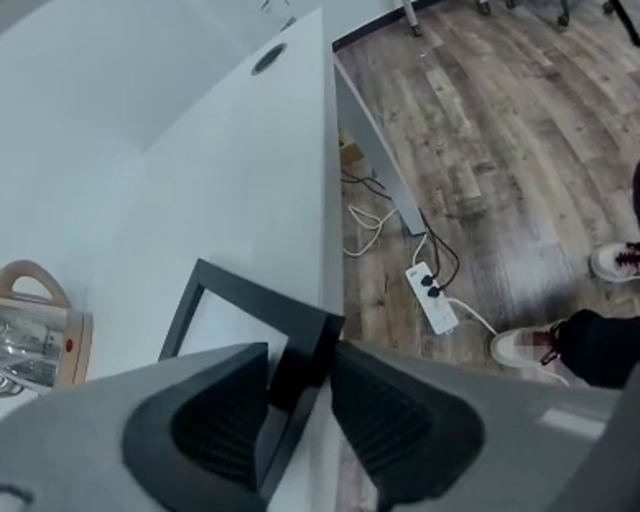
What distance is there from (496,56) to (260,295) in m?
1.671

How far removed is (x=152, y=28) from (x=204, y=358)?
3.784 ft

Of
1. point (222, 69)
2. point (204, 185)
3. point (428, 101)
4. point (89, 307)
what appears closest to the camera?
point (204, 185)

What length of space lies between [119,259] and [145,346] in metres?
0.222

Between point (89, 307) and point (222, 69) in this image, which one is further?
point (222, 69)

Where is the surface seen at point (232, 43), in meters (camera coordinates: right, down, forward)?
(-0.449, -1.113, 0.981)

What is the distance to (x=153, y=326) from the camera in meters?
0.192

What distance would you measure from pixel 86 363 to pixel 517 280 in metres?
1.062

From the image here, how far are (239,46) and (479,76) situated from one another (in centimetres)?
128.9

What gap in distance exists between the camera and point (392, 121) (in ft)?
3.771

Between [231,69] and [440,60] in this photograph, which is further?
[440,60]

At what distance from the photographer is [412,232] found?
2.824 feet

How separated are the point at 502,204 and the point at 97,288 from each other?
115.3 centimetres

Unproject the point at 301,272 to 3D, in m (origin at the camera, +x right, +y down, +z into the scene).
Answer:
(-0.010, 0.009, 0.136)

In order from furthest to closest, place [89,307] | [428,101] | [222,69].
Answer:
[428,101] > [222,69] > [89,307]

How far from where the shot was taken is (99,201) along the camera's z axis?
45.4 centimetres

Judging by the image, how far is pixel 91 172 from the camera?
0.436 m

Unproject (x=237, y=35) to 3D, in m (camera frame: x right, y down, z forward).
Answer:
(-0.434, -1.191, 0.993)

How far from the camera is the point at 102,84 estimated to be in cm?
44.5

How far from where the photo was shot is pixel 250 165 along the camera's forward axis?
201mm

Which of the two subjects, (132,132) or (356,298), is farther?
(356,298)

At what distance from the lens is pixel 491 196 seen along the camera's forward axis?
79.7 cm

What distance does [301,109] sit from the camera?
0.631ft
